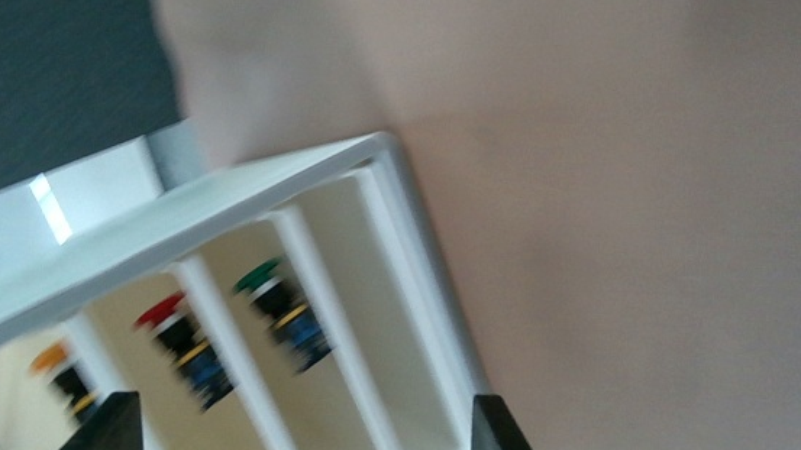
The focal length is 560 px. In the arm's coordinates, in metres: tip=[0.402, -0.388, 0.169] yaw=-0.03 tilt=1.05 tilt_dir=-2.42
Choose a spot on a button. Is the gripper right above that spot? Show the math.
Button: pixel (60, 369)
Going straight down, the gripper lands at: (632, 183)
Offset right in the image ~ -0.190 m
Offset up in the image ~ -0.140 m
Image right, in the arm's axes = (cos(yaw), sin(yaw)) = (cos(-0.03), sin(-0.03)) = (1.000, -0.030)
Image up, in the arm's axes = (-sin(yaw), cos(yaw)) = (0.030, 1.000)
Move = offset right * image right + offset up * image up = -0.190 * (1.000, -0.030) + (-0.140) * (0.030, 1.000) = (-0.194, -0.134) m
New position = tip + move = (0.402, -0.388) + (-0.194, -0.134) = (0.208, -0.522) m
Distance to move = sqrt((-0.194)**2 + (-0.134)**2) = 0.236 m
Lined up (within 0.02 m)? 0.236 >= 0.02, so no
